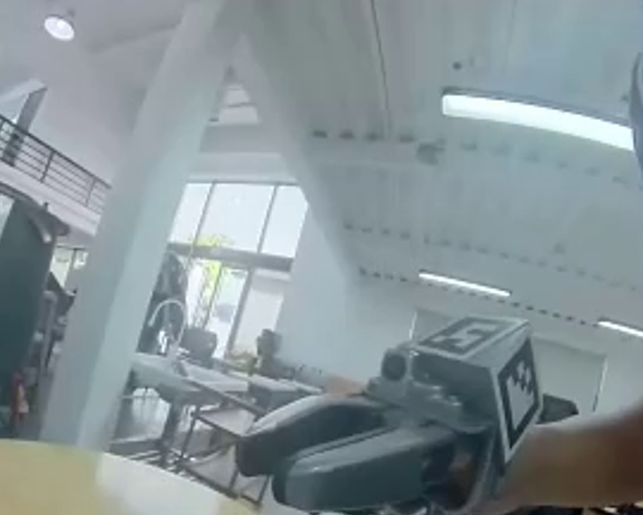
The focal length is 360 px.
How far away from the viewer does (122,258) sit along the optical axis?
1.289m

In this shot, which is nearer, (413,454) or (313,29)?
(413,454)

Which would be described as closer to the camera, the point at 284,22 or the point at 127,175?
the point at 127,175

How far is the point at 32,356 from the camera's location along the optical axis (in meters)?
1.195

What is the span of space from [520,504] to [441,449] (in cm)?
10.5

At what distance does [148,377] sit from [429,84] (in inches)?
91.48

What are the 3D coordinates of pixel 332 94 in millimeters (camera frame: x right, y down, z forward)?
(104, -1155, 2613)

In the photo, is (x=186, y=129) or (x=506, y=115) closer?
(x=186, y=129)

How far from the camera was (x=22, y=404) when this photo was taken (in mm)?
1101

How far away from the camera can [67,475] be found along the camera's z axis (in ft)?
1.148

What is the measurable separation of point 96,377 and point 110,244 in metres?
0.555

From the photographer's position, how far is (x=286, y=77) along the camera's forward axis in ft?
8.183

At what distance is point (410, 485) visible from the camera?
0.166 metres

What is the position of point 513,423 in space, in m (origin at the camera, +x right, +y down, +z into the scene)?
(0.118, 0.091, 0.197)

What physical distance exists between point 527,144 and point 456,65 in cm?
80.5

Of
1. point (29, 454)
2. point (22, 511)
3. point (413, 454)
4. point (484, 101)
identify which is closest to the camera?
point (413, 454)

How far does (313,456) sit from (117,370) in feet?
4.545

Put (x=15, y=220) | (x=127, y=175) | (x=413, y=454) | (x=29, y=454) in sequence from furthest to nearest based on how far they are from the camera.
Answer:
(x=127, y=175)
(x=15, y=220)
(x=29, y=454)
(x=413, y=454)

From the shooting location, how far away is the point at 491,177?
298.7 centimetres

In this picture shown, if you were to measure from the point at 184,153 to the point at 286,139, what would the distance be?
4.443 feet

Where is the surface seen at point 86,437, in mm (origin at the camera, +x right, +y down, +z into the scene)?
(-909, 687, 1094)

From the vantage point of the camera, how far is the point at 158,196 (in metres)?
1.401

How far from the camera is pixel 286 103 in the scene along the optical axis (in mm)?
2565
